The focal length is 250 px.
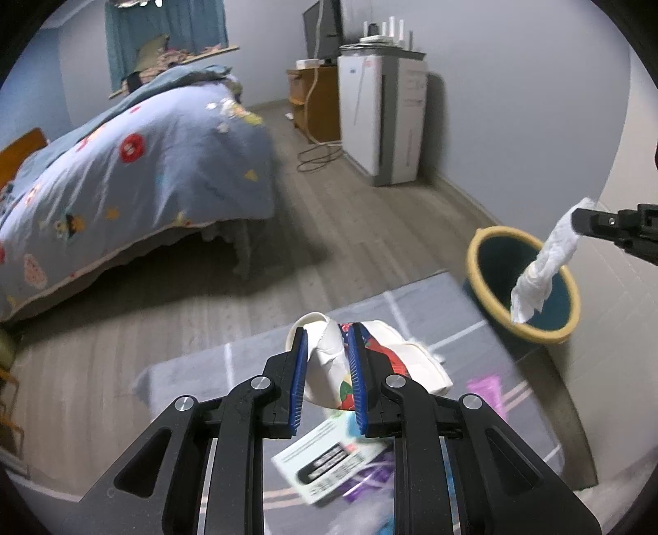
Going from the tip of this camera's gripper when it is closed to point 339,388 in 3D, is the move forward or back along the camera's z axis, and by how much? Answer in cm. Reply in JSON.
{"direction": "back", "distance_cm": 2.1}

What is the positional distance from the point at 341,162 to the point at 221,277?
2.819 feet

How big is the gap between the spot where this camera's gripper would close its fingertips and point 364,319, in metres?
0.229

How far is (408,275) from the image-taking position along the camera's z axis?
2.314ft

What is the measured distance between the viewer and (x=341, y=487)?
7.67 inches

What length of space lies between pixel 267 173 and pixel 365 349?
22.97 inches

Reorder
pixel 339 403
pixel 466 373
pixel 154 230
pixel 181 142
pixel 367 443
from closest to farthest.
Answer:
pixel 339 403 → pixel 367 443 → pixel 466 373 → pixel 181 142 → pixel 154 230

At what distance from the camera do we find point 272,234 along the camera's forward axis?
85.0cm

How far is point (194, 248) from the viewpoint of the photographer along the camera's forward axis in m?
0.824

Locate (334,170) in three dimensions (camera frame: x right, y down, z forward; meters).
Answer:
(0.018, -0.486, 1.156)

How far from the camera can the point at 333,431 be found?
23.8cm

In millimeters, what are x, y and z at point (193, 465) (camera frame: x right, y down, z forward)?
(-39, 56, 49)

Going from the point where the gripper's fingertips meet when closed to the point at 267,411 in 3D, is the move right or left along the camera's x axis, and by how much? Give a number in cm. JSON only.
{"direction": "left", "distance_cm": 1.9}

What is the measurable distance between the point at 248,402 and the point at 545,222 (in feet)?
2.789

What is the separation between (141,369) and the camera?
515 millimetres

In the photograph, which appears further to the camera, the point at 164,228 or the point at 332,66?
the point at 332,66

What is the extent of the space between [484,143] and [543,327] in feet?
2.085

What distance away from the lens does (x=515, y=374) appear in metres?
0.265

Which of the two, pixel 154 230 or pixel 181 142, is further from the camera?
pixel 154 230

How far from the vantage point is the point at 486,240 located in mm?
420

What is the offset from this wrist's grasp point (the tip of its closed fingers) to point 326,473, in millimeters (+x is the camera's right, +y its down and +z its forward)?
(-4, 176, 75)

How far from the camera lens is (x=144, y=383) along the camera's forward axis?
0.293m

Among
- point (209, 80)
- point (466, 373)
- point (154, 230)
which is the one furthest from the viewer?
point (209, 80)

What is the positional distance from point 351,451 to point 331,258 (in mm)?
587

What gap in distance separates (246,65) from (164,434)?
10.668ft

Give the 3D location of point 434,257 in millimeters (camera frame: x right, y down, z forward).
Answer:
(325, -46, 747)
